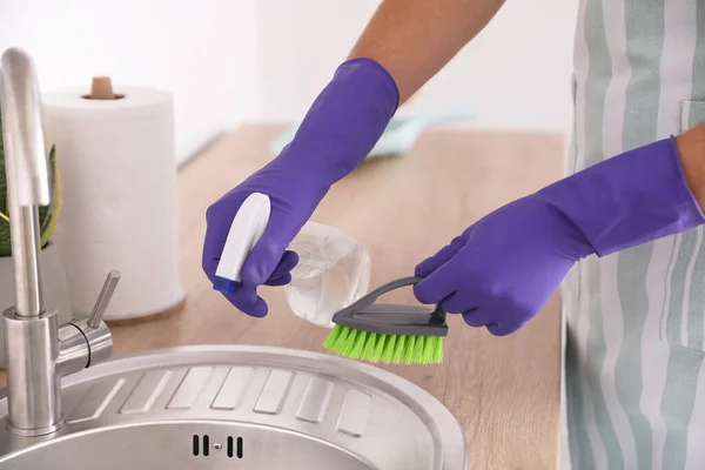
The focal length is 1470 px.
Depth estimate for the scrub brush, please. In feet, please. Return JSON. Answer: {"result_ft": 4.9}
Depth estimate for the gray brush handle seen at column 393, row 287, please. In feet, please. Return JSON. Answer: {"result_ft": 4.9}
Depth estimate for the transparent plastic container, please. In feet, please. Return JSON. Answer: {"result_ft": 5.3}
Depth estimate for the purple rubber glove seen at column 303, row 176, please. In feet, please. Return JSON. Answer: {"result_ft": 5.1}
Depth estimate for the paper towel roll, please. In feet, please. Return JSON. Answer: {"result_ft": 5.4}
